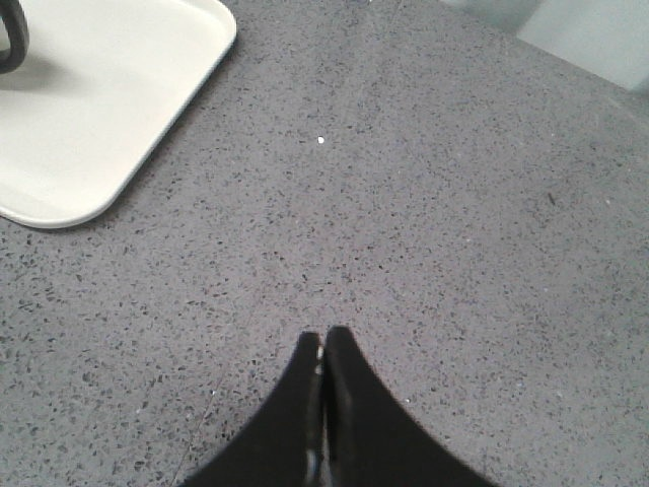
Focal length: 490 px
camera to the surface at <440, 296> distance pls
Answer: Around 30.2 cm.
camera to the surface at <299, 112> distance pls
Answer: Around 35.3 cm.
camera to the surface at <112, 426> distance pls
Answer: Around 22.0 cm.
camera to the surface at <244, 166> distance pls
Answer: Around 31.4 cm.
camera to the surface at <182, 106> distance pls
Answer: Around 31.0 cm.
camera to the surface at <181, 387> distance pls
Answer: Around 23.6 cm.
